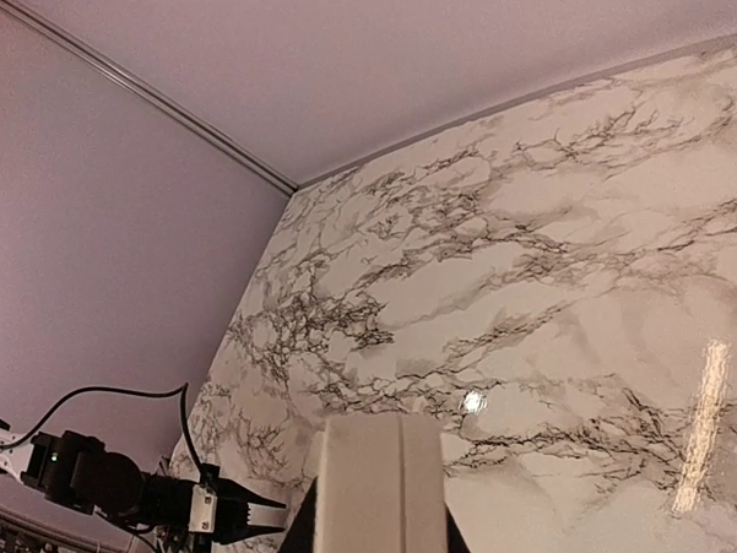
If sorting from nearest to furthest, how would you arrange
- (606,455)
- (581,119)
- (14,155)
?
(606,455), (581,119), (14,155)

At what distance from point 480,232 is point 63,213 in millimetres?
836

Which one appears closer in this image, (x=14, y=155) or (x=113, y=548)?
(x=14, y=155)

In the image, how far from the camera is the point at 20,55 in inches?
25.78

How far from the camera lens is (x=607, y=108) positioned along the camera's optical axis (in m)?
0.362

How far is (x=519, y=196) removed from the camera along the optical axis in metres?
0.409

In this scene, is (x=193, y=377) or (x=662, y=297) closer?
(x=662, y=297)

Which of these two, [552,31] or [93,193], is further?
[93,193]

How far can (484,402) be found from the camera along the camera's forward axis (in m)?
0.324

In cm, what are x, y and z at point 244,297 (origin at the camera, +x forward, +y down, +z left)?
(89.4, 4.6, 27.0)

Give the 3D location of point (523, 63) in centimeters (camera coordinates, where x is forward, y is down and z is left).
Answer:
(45.6, -26.4, -19.3)

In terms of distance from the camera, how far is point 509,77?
487mm

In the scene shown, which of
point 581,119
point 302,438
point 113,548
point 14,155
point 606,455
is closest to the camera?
point 606,455

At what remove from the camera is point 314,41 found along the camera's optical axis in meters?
0.562

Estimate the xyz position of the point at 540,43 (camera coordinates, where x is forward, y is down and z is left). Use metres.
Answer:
(0.417, -0.273, -0.203)

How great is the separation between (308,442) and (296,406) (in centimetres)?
6.6

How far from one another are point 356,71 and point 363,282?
1.058ft

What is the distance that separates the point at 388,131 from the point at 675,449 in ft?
2.084

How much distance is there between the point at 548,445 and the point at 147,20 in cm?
87.8

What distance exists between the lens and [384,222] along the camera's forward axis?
59.3 centimetres

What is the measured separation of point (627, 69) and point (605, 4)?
7.5cm

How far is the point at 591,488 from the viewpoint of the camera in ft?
0.733

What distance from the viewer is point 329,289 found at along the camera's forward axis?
614mm
